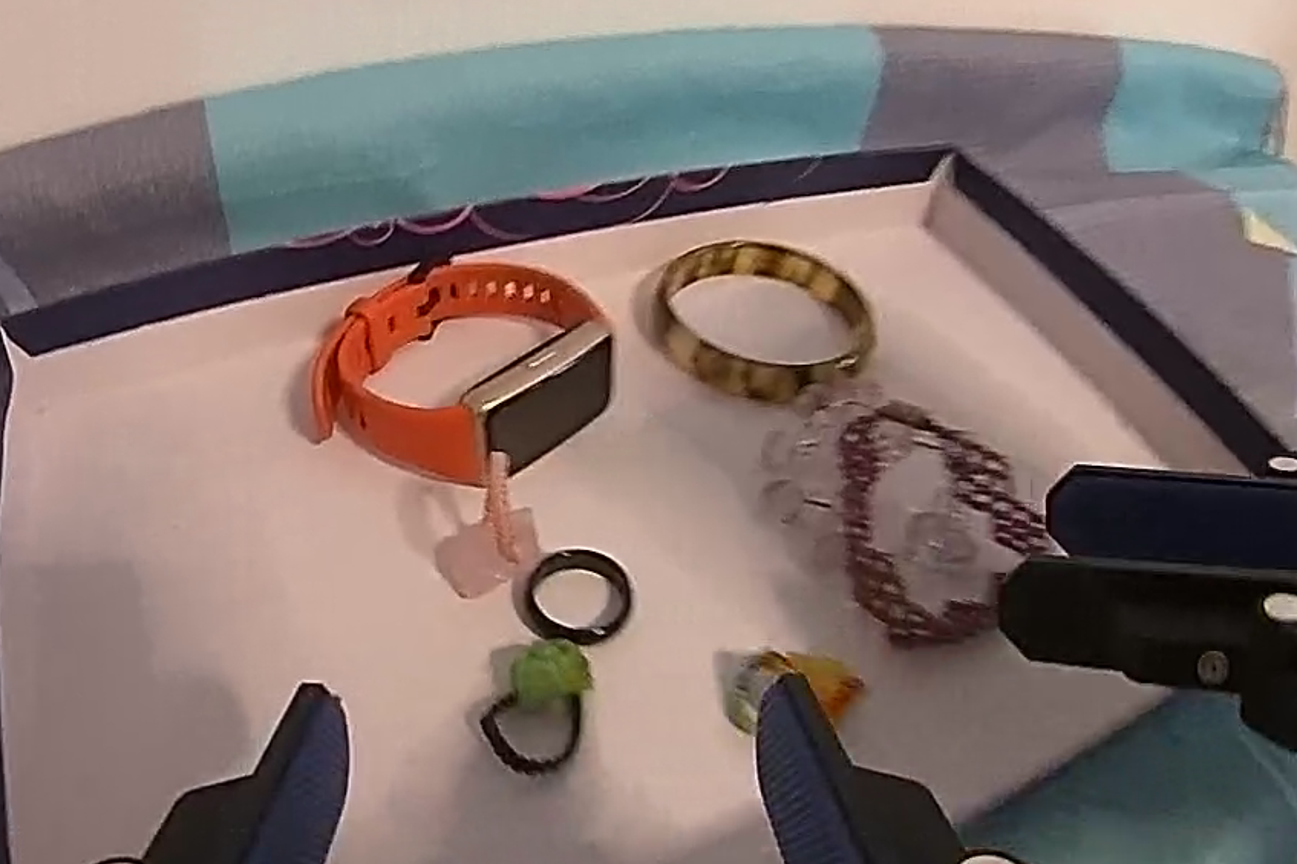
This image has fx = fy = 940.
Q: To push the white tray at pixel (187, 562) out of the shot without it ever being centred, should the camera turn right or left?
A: right
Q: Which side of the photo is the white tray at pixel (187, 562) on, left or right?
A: left
